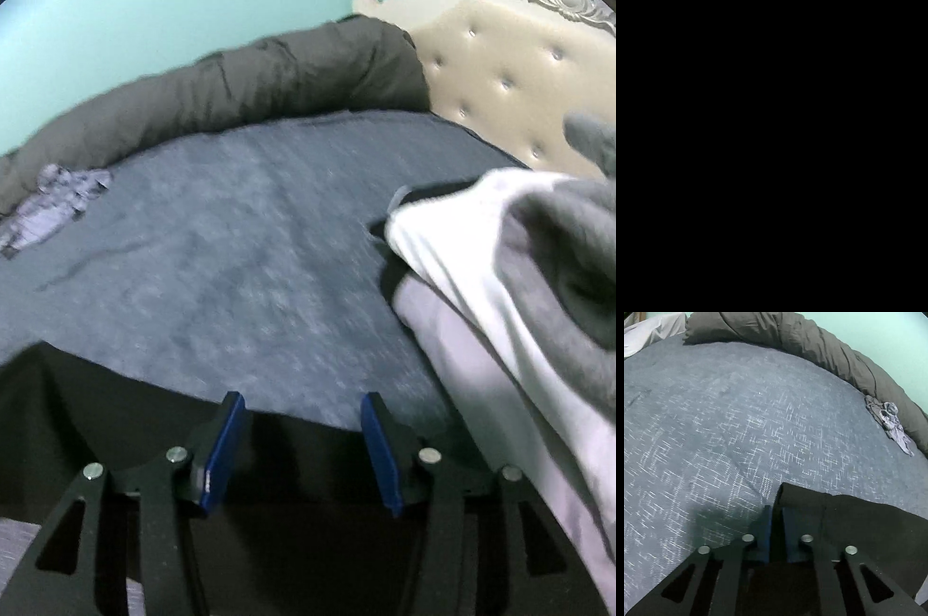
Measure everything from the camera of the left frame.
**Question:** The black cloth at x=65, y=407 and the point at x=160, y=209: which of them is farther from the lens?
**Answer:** point at x=160, y=209

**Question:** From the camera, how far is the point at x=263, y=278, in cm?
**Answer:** 22.8

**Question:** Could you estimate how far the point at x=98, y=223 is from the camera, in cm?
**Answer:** 31.4

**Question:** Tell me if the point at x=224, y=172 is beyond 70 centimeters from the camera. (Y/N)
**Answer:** N

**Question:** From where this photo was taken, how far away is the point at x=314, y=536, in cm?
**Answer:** 11.0

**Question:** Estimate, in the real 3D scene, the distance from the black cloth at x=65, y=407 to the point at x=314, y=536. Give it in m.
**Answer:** 0.187

